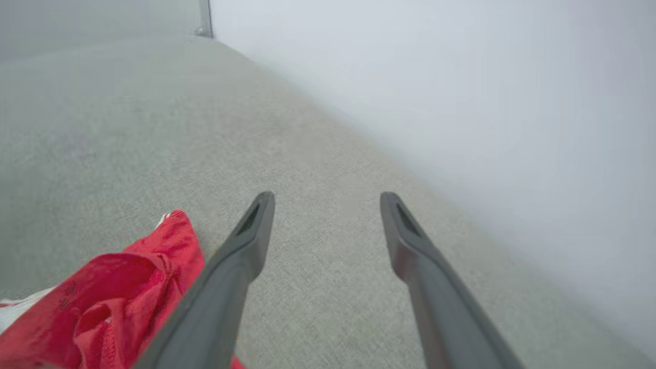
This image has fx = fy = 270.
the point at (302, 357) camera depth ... 19.8 centimeters
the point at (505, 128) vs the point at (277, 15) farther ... The point at (277, 15)
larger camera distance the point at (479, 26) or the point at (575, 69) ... The point at (479, 26)
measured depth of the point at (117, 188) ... 26.4 centimeters
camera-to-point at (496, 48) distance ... 38.9 centimeters
